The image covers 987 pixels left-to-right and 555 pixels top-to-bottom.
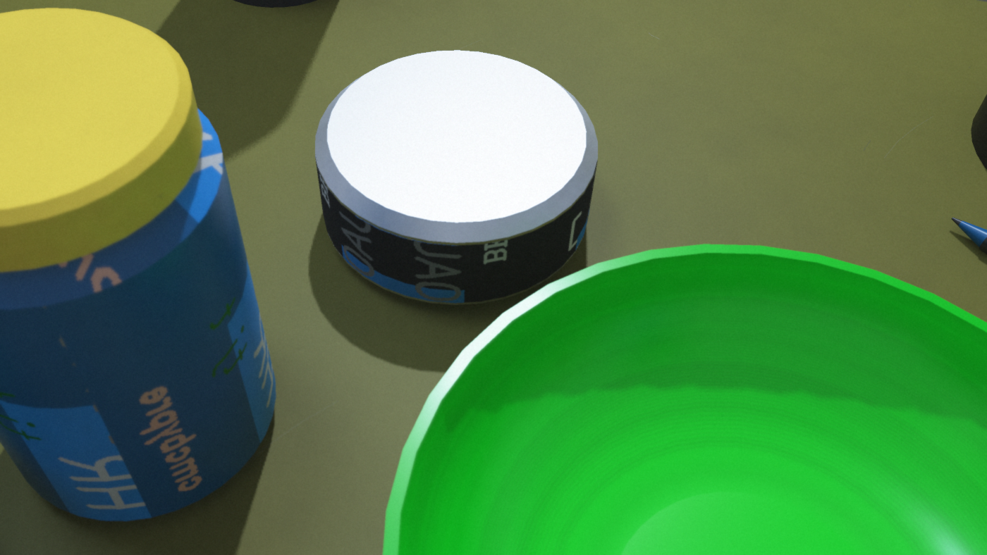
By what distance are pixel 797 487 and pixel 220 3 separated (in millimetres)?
282

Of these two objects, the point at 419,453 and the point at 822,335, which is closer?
the point at 419,453

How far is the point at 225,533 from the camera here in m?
0.24

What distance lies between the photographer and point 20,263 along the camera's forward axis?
0.546 feet

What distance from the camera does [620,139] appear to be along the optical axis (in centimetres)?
34.0

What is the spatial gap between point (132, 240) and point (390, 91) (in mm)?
135

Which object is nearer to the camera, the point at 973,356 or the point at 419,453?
the point at 419,453

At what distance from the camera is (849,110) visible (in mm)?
355

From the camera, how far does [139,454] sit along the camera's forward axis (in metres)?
0.21

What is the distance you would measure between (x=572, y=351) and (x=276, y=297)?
0.10 m

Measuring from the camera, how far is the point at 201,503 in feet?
0.80

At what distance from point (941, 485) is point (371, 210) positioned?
16.4 centimetres

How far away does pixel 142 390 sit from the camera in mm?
199

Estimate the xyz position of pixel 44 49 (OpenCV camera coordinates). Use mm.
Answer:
(-87, -44, 187)

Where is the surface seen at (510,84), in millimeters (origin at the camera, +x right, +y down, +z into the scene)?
(5, -61, 302)

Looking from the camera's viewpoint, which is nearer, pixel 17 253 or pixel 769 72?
pixel 17 253

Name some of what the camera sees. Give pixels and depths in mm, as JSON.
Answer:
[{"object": "can", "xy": [455, 176], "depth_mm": 274}]

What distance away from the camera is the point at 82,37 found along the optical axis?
19.0cm
